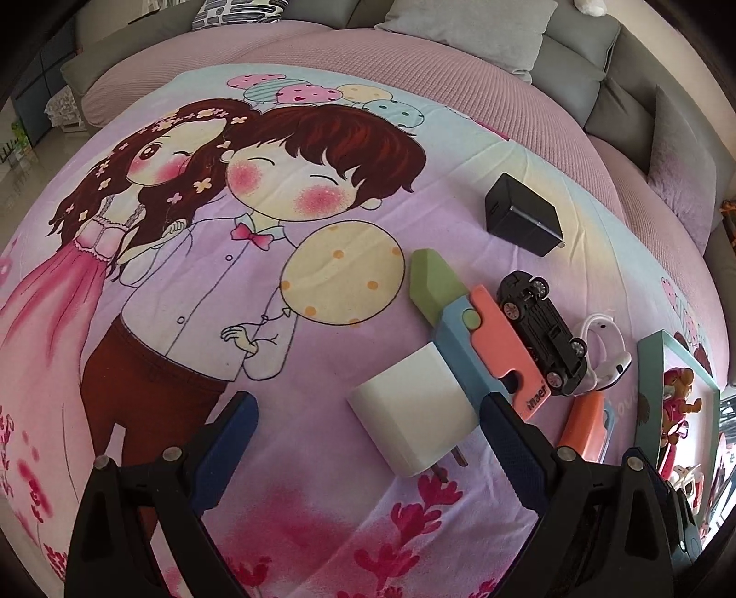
Could you work out the distance between the spot at (556, 161) and the spot at (341, 169) in centimetres? -> The spot at (341, 169) lies at a distance from the spot at (556, 161) of about 31.5 centimeters.
Can you see whether the spot at (570, 362) or the spot at (556, 161) is farther from the camera? -> Between the spot at (570, 362) and the spot at (556, 161), the greater distance from the camera belongs to the spot at (556, 161).
Please report the distance between the lens and the spot at (357, 485). Give it in centimetres. -> The distance between the lens and the spot at (357, 485) is 10.7 centimeters.
what's the real distance the spot at (570, 362) to the spot at (519, 292)
Give it in centimetres. -> The 3D distance between the spot at (570, 362) and the spot at (519, 292) comes to 4.9 centimeters.
Next, the distance between the spot at (157, 454) and the spot at (539, 342). Give it in centimetres. -> The spot at (539, 342) lies at a distance from the spot at (157, 454) of about 19.7 centimeters.
For this image, determine the depth of the spot at (519, 292). Give it in centimetres. -> The camera is separated from the spot at (519, 292) by 13.7 centimeters.
nearer the camera? the spot at (539, 342) or the spot at (341, 169) -> For the spot at (539, 342) versus the spot at (341, 169), closer to the camera is the spot at (539, 342).
What depth does the camera see the spot at (157, 454) at in centimetres? -> The camera sees the spot at (157, 454) at a depth of 9.3 centimeters.
